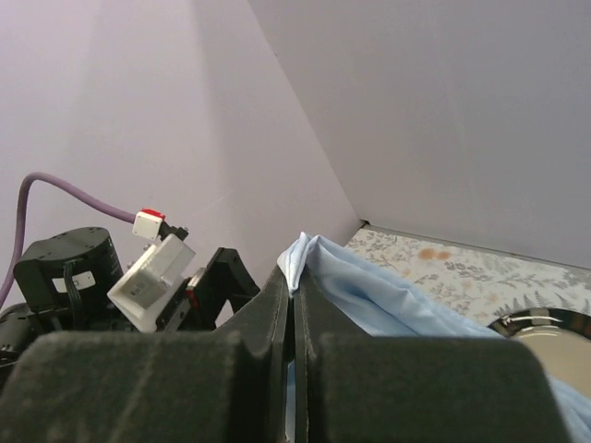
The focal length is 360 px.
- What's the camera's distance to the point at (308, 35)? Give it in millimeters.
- The depth is 742 mm.
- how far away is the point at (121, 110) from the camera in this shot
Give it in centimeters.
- It's 67.3 cm away.
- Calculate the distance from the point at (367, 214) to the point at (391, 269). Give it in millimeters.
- I get 228 mm.
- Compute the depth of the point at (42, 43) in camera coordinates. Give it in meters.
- Looks like 0.586 m.
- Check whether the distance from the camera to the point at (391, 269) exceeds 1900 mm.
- no
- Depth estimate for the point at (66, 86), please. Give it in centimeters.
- It's roughly 61.5 cm from the lens.
